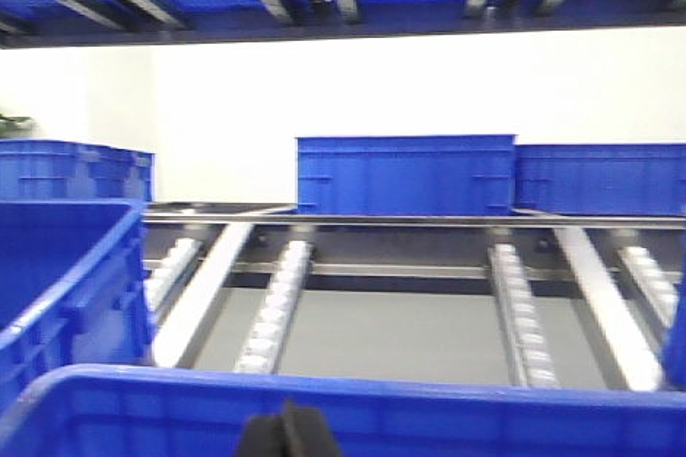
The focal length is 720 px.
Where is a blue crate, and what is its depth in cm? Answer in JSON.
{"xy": [435, 175], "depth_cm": 144.9}
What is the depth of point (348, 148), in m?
1.469
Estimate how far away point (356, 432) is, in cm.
43.6
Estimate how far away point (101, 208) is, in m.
0.780
